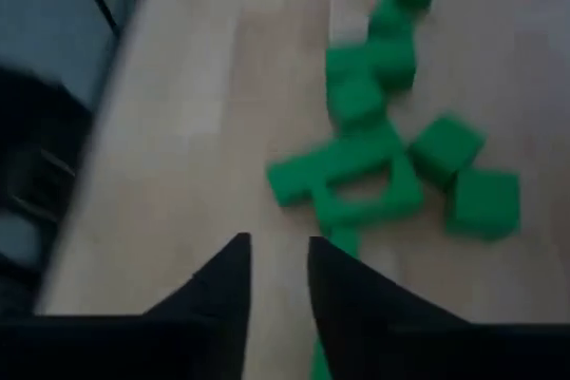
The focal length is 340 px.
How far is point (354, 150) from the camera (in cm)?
22.6
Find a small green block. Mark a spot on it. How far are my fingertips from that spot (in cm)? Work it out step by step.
Where the fingertips would meet: pixel (279, 249), depth ≈ 10.9 cm
Small green block: pixel (355, 153), depth ≈ 22.5 cm
Forward = object depth - fingertip depth = 22.5 - 10.9 = 11.6 cm
Right of the fingertips ≈ 6.1 cm
Down from the fingertips ≈ -4.3 cm
Straight-line distance = √(forward² + right² + down²) = √(11.6² + 6.1² + (-4.3)²) = 13.8 cm
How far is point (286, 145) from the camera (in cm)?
26.2
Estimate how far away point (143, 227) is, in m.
0.264
